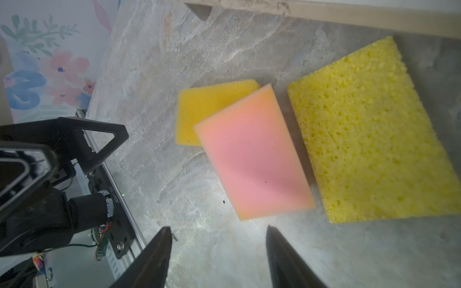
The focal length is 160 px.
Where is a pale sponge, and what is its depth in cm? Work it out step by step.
Location: (244, 136)
Endpoints: (231, 105), (274, 213)
Apparent span = √((274 − 231)² + (213 − 105)²) = 116 px
True span ≈ 9.8 cm
Distance from the camera = focal length × true span / apparent span = 160 × 9.8 / 116 = 13.5 cm
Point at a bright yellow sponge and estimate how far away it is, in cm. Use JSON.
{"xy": [386, 175], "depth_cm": 11.8}
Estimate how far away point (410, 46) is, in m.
0.125
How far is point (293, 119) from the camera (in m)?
0.167
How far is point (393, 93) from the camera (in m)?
0.118
